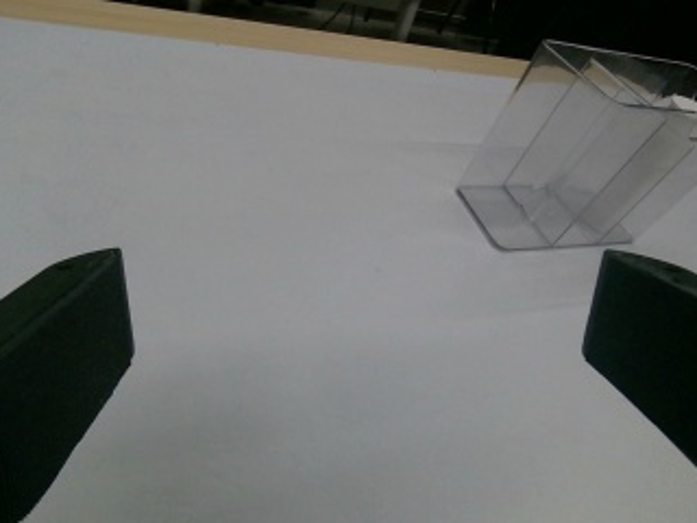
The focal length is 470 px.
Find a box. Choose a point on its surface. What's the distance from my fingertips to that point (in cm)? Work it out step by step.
Where the fingertips would meet: pixel (367, 293), depth ≈ 11.4 cm
Box: pixel (593, 153), depth ≈ 23.6 cm
Forward = object depth - fingertip depth = 23.6 - 11.4 = 12.2 cm
Right of the fingertips ≈ 12.4 cm
Down from the fingertips ≈ -6.2 cm
Distance = sqrt(forward^2 + right^2 + down^2) = sqrt(12.2^2 + 12.4^2 + (-6.2)^2) = 18.5 cm
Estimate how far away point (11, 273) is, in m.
0.192
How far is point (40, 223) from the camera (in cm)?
21.2
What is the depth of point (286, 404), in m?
0.187
